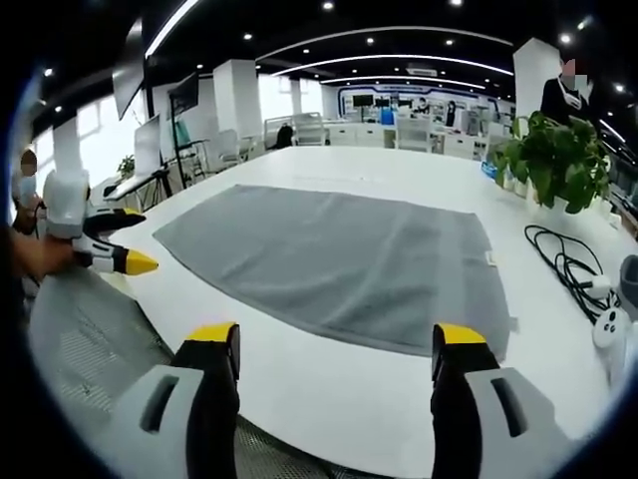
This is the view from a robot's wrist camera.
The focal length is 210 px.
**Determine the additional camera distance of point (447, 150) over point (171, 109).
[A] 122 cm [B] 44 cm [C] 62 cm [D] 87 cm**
D

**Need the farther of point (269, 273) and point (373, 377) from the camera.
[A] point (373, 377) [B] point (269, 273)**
B

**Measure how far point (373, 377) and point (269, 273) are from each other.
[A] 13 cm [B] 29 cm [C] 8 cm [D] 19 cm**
D

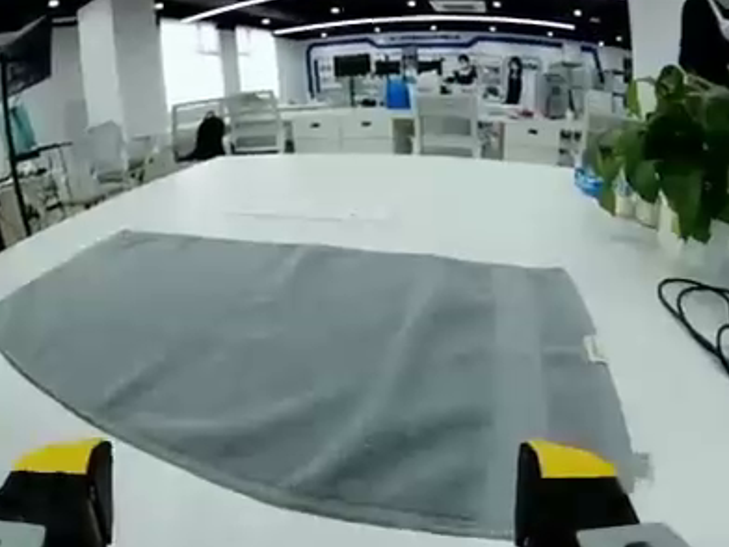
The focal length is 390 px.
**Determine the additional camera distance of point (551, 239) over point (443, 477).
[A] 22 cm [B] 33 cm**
B

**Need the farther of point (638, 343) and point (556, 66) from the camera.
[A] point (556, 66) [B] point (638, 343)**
A

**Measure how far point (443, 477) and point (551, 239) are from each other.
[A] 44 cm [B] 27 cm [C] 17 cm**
A

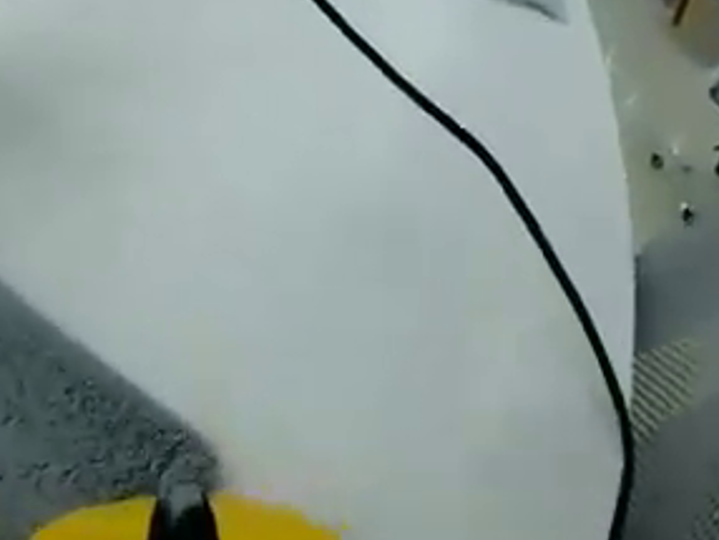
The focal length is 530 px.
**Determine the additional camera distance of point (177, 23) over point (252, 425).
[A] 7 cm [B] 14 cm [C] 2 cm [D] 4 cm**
B

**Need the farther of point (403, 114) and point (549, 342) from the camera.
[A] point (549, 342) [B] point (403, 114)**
B

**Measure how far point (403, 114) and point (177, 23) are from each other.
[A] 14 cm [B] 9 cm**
A

